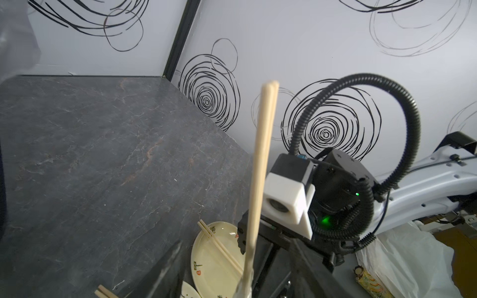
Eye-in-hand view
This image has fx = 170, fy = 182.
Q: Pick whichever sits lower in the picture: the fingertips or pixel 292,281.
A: Pixel 292,281
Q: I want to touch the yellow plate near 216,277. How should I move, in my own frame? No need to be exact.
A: Left: 4 cm, down: 25 cm and forward: 12 cm
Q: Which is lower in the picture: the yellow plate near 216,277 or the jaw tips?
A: The yellow plate near 216,277
